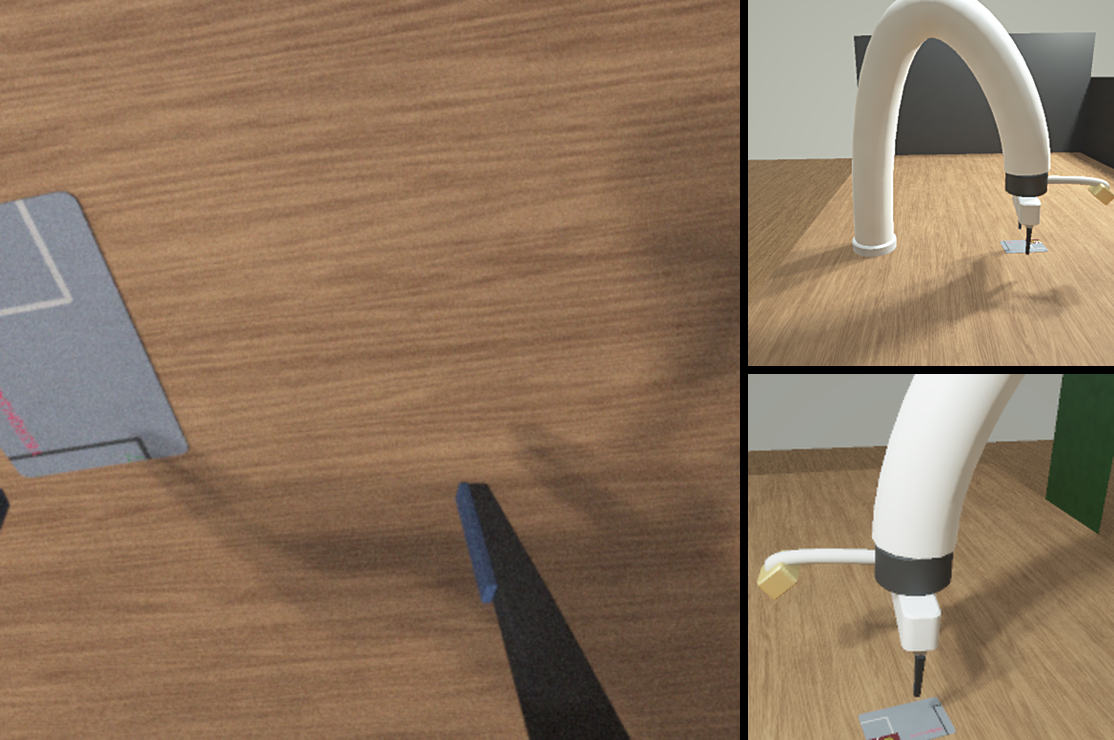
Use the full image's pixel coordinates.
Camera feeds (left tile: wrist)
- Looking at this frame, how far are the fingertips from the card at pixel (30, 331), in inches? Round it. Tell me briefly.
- The card at pixel (30, 331) is 3 in away.
